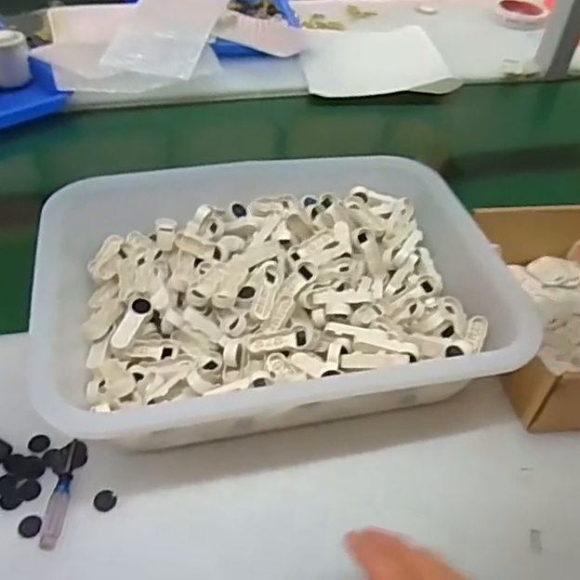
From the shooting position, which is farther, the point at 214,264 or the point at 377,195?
the point at 377,195

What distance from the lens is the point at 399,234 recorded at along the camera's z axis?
550 mm

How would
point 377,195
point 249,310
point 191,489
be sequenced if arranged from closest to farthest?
point 191,489
point 249,310
point 377,195

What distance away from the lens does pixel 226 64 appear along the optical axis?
33.22 inches

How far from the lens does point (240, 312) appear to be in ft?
1.580

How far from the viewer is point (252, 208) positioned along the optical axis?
0.550 metres

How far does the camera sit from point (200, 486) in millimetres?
431

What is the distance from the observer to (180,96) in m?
0.816

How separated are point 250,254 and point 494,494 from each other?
267mm

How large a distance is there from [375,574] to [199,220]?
321mm

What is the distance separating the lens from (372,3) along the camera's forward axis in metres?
1.078

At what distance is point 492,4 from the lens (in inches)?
42.59

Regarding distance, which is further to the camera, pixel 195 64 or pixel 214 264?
pixel 195 64

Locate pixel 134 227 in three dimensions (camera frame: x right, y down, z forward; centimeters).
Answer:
(-14.4, -5.8, 55.9)

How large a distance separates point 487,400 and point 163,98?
574 millimetres

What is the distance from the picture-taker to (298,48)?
89.5 cm

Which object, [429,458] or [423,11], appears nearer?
[429,458]

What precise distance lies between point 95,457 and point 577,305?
435 millimetres

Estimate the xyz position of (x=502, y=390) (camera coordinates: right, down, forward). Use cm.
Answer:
(17.4, 8.3, 49.5)

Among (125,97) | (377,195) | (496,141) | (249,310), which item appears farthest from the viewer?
(496,141)

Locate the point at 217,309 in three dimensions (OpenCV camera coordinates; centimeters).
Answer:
(-5.7, 1.6, 47.9)

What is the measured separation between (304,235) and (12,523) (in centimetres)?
31.7

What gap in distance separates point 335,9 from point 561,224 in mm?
659
